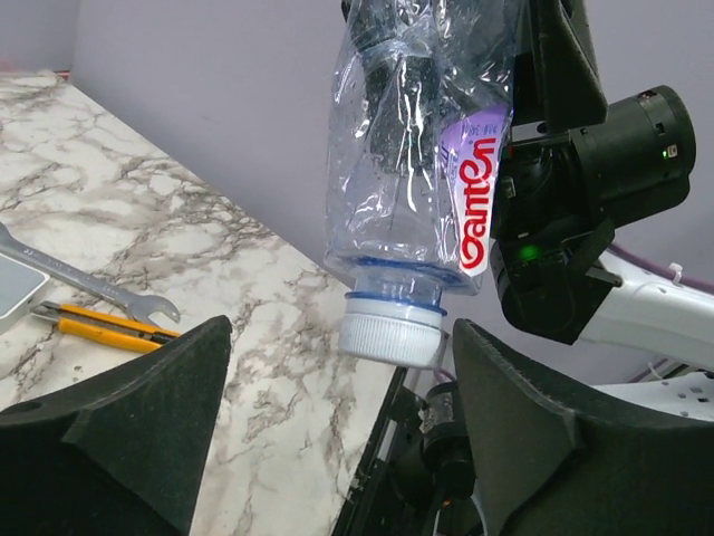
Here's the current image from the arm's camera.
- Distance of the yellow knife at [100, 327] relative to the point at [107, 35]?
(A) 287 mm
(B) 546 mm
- (B)
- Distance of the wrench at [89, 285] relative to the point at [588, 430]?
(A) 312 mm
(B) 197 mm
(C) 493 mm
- (C)
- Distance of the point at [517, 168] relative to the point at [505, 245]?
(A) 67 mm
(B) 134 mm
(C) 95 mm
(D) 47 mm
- (A)
